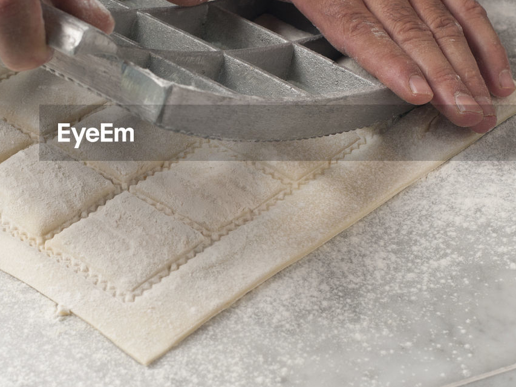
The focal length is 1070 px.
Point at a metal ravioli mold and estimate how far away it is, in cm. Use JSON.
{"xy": [224, 63], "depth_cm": 58.8}
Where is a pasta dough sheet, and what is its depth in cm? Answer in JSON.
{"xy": [126, 201], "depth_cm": 57.4}
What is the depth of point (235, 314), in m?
0.534
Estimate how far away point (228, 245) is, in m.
0.556
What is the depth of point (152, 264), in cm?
54.3
